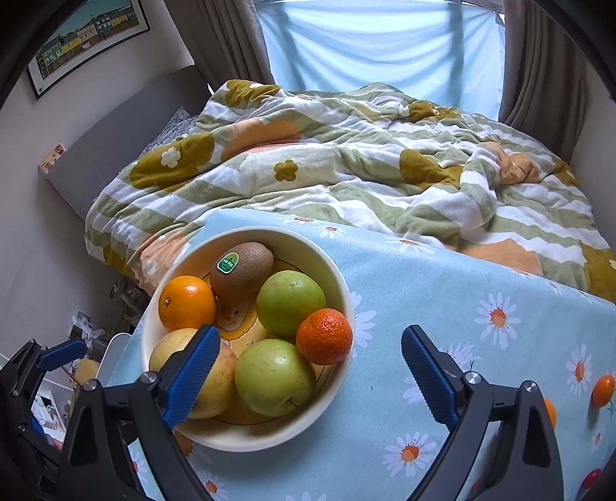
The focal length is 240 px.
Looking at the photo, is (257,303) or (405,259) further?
(405,259)

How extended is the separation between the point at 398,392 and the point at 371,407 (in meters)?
0.024

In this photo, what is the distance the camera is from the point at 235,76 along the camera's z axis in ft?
3.213

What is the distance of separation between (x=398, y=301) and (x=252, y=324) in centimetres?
13.0

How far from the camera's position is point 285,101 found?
64.7cm

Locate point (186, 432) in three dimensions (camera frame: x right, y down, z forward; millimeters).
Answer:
(-92, 128, 127)

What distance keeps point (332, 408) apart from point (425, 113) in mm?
984

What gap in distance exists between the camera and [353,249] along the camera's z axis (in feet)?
0.764

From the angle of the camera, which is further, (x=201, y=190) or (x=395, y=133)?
(x=395, y=133)

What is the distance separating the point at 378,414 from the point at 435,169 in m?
0.540

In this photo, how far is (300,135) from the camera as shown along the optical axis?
0.692 meters

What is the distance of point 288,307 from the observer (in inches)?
6.28

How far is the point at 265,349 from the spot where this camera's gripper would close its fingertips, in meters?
0.036

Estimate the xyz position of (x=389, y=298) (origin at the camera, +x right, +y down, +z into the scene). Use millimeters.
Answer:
(72, 31, 197)

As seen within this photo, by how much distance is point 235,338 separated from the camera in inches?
7.74

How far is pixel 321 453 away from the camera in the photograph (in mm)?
137

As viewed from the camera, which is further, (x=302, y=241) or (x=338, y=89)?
(x=338, y=89)

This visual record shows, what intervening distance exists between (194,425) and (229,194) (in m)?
0.598

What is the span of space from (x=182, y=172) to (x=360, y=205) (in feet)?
1.966

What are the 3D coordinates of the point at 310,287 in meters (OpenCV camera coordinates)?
(0.002, 0.017, 0.166)

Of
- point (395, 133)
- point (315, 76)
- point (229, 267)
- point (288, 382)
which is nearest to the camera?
point (288, 382)

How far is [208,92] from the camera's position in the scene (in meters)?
1.110

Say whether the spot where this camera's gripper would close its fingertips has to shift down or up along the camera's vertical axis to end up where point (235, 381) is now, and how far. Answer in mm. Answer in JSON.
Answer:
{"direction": "down", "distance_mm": 41}

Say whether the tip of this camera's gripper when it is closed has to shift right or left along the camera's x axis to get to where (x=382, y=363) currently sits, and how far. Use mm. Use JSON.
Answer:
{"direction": "right", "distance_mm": 58}

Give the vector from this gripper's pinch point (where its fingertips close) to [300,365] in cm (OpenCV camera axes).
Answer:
(-0.6, 2.6, 0.6)

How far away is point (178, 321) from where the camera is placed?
169mm

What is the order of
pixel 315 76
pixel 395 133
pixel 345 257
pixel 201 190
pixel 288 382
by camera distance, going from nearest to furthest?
1. pixel 288 382
2. pixel 345 257
3. pixel 201 190
4. pixel 395 133
5. pixel 315 76
